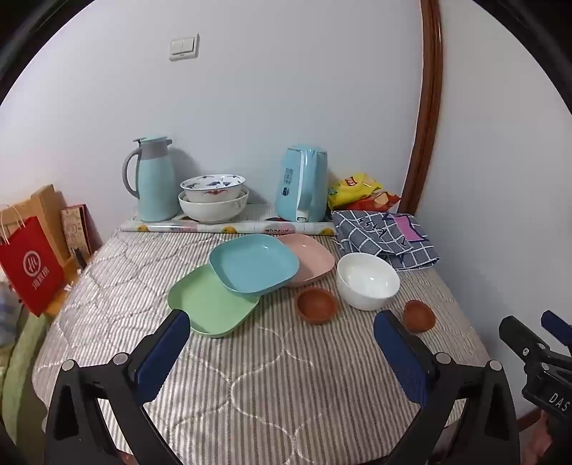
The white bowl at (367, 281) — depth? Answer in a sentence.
I'd say 40.8 centimetres.

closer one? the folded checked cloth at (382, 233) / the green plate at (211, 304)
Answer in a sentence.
Pretty sure it's the green plate.

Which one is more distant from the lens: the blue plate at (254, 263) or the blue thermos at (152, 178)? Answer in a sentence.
The blue thermos lies farther out.

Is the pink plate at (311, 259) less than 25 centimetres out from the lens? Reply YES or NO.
NO

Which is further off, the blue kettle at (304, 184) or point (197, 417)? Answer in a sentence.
The blue kettle at (304, 184) is deeper.

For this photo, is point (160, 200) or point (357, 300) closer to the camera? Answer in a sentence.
That would be point (357, 300).

